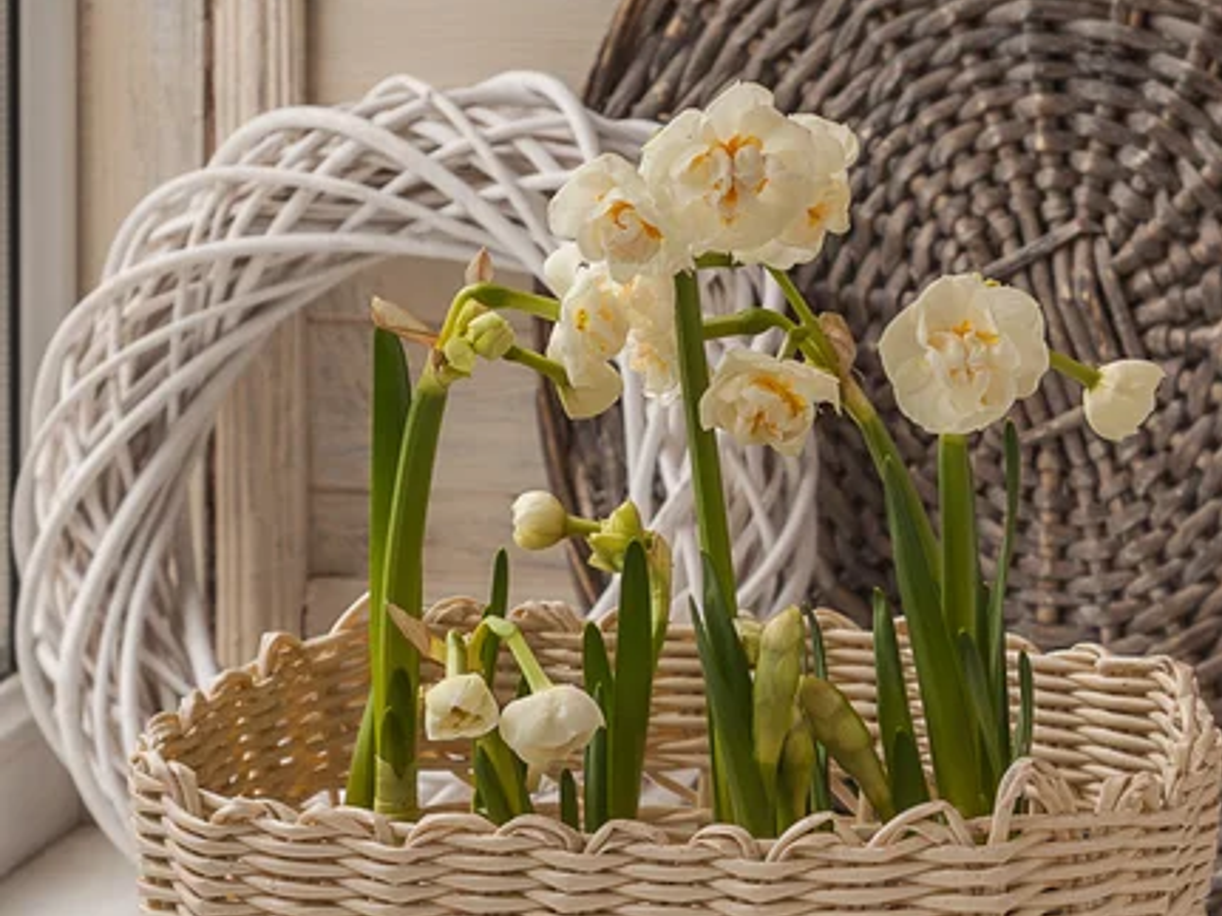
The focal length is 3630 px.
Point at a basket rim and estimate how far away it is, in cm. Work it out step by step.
Location: (701, 835)
Edges: (131, 767), (1203, 767)
Apparent size = 1203 - 131 = 1072 px
Actual size: about 27.5 cm
Depth = focal length * actual size / apparent size = 3630 * 27.5 / 1072 = 93.1 cm
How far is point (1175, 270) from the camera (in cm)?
139.2
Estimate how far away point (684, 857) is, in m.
0.903
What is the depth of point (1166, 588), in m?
1.419
